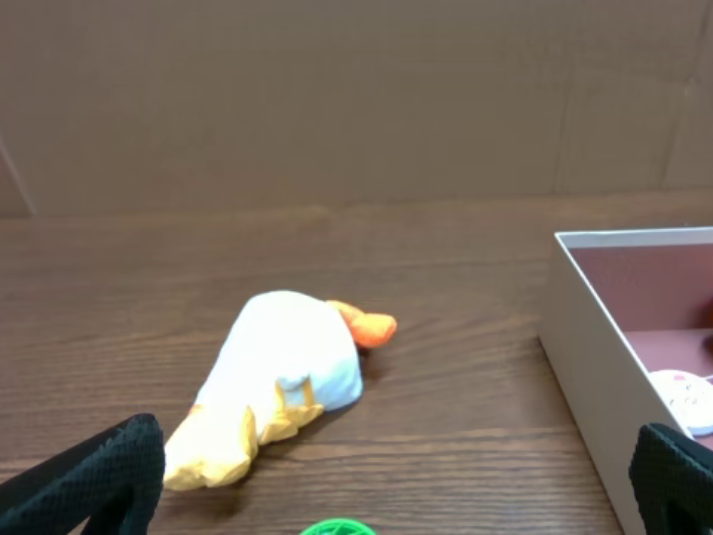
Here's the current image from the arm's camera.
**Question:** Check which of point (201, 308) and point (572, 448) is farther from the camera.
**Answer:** point (201, 308)

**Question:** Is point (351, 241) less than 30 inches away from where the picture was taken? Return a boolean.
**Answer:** true

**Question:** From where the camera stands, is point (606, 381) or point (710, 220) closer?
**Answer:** point (606, 381)

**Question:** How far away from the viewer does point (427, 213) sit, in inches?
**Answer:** 23

